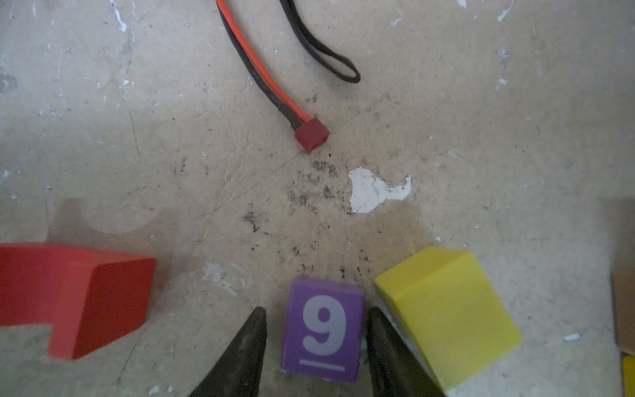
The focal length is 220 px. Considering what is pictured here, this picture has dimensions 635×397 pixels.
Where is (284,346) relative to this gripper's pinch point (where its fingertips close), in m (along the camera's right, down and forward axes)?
(-0.012, 0.003, -0.008)

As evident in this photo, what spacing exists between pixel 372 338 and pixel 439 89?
114 millimetres

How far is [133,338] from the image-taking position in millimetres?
102

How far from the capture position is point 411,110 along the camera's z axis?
113 mm

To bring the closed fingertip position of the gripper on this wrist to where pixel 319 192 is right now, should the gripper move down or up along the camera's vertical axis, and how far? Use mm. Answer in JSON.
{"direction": "up", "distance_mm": 52}

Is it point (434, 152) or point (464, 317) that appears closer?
point (464, 317)

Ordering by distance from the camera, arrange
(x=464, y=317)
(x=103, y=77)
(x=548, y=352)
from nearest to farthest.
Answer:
(x=464, y=317) → (x=548, y=352) → (x=103, y=77)

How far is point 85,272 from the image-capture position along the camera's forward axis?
0.078 metres

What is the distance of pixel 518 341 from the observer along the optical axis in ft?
0.224

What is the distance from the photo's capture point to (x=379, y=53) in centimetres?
11.9

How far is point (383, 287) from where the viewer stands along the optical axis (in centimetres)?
8.4

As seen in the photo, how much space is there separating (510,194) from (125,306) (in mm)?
176

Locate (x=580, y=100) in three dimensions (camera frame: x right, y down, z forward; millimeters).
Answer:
(130, -44, 109)

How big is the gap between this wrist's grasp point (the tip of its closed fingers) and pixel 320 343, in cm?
1.0

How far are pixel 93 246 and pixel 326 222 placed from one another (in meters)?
0.116

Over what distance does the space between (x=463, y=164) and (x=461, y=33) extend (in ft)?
0.223

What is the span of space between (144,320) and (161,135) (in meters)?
0.084

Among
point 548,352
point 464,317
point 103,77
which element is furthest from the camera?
point 103,77

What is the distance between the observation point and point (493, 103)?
111 mm

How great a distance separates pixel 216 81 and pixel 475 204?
143 millimetres

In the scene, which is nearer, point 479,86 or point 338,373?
point 338,373

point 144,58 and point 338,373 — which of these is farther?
point 144,58

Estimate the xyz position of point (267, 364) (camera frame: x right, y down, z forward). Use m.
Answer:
(-0.021, 0.069, 0.098)

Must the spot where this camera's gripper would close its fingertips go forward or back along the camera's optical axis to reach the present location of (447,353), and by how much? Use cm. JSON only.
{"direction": "back", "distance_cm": 2.6}

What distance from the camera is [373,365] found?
8.5cm

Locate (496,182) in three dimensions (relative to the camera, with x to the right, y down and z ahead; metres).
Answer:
(0.085, -0.006, 0.105)

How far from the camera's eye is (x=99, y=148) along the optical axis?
11.8cm
